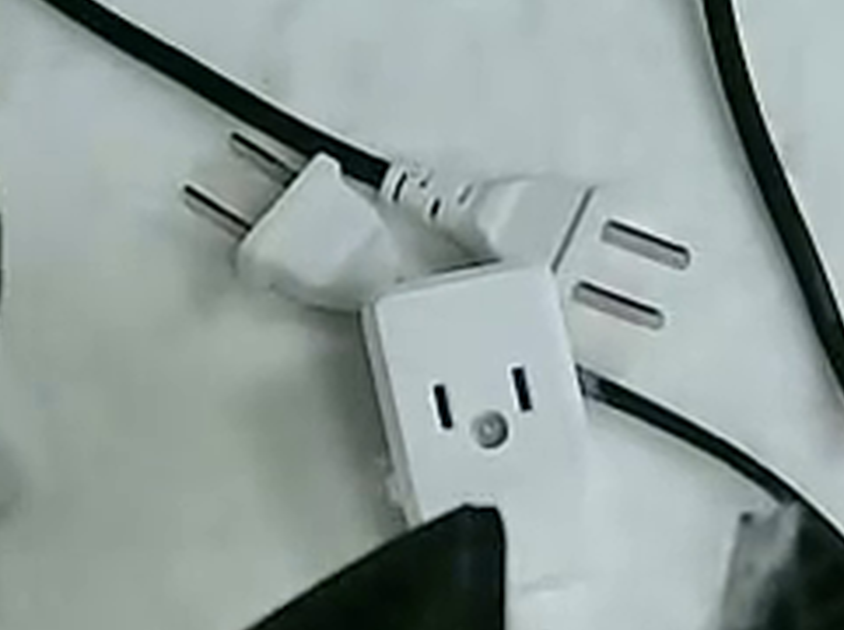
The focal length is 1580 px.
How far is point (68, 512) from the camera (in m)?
0.25
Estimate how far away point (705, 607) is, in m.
0.25
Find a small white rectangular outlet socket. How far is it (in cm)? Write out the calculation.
Position in the image: (471, 344)
Opposite edges: (390, 454), (583, 421)
Apparent span = sqrt((583 - 390)**2 + (454 - 421)**2) = 196 px
True span ~ 2.9 cm
Depth = focal length * true span / apparent span = 1580 * 2.9 / 196 = 23.4 cm
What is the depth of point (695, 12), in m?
0.29
